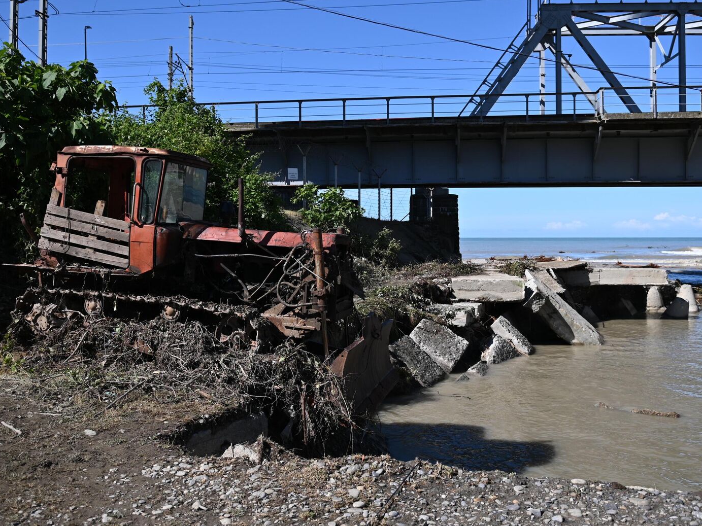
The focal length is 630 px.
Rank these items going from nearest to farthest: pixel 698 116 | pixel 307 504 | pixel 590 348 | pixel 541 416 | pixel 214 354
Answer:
pixel 307 504 → pixel 214 354 → pixel 541 416 → pixel 590 348 → pixel 698 116

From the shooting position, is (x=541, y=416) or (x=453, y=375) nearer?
(x=541, y=416)

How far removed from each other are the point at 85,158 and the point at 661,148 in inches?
839

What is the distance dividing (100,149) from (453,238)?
21.7 m

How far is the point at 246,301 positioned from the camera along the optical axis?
7012mm

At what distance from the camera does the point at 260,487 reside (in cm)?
437

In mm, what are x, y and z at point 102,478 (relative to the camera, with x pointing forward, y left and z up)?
(4484, 1706, -1484)

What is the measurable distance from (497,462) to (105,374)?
4.04 metres

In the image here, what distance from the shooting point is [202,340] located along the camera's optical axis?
6582 millimetres

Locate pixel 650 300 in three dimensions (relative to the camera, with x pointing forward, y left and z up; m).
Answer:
(19.68, -9.68, -1.21)

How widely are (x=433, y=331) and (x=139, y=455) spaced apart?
6711 mm

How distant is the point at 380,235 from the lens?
1856 cm

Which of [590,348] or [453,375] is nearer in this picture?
[453,375]

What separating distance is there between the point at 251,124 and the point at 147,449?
2004 centimetres

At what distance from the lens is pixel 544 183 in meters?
23.2

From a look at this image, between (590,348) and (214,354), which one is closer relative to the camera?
(214,354)

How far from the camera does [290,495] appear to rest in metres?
4.26

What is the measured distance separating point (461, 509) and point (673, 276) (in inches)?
1457

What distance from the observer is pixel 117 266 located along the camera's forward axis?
7.26m

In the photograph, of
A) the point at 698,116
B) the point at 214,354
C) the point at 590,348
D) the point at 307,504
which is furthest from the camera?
the point at 698,116

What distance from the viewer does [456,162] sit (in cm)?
2326

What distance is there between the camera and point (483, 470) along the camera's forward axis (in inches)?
211

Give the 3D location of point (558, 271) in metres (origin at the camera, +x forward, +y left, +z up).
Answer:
(18.41, -6.19, -0.24)
